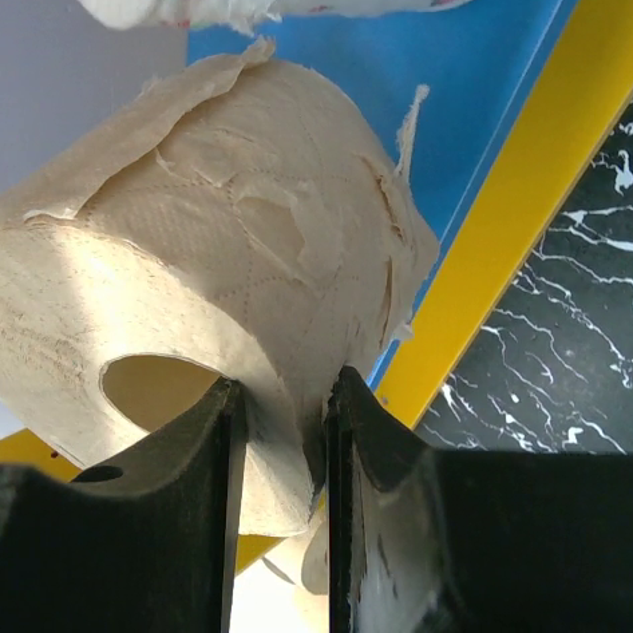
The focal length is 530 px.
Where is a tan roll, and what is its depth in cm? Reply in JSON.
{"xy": [198, 232], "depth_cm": 10.5}
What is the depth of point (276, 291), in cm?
11.3
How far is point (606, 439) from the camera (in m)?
0.360
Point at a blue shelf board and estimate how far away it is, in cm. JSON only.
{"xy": [493, 84], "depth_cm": 18.2}
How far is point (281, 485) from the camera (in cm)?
13.7
